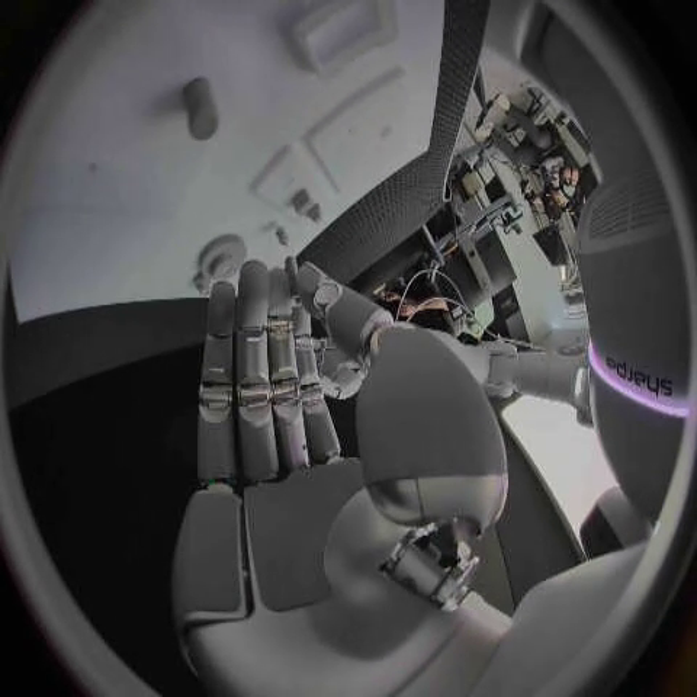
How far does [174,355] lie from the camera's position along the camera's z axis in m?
0.310

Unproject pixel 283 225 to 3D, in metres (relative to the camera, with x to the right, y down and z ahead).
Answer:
(-0.081, -0.133, 0.240)

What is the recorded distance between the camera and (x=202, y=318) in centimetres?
29.7

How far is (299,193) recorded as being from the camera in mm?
205

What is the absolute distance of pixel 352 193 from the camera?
0.873ft

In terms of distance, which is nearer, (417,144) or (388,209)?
(417,144)

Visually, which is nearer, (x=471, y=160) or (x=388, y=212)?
(x=388, y=212)

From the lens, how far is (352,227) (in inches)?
14.68

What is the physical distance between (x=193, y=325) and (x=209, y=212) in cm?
21.9

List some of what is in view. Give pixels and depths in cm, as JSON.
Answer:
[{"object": "gear", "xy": [221, 260], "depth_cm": 19.8}]

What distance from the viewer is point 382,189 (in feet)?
0.986

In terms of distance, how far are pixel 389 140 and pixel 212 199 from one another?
0.214 meters

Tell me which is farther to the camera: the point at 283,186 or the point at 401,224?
the point at 401,224

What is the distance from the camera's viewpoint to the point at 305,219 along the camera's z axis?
25.9 centimetres

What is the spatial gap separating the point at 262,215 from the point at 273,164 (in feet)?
0.196

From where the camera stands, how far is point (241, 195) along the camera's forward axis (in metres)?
0.156

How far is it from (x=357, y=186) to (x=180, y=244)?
0.243m

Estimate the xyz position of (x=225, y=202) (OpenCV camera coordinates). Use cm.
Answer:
(-11.4, -11.3, 15.0)
